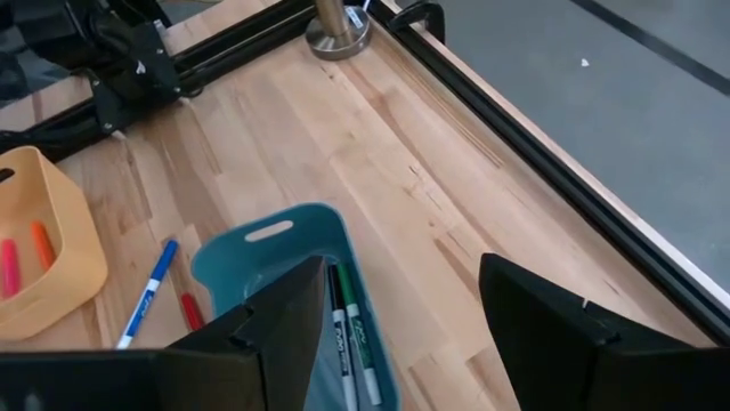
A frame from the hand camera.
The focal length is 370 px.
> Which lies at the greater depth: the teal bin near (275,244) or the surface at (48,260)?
surface at (48,260)
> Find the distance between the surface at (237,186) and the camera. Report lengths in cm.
46.3
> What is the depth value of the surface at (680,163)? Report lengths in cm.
130.4
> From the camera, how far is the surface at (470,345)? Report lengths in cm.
33.7
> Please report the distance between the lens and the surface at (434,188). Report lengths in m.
0.418
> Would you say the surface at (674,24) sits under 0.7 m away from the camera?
No
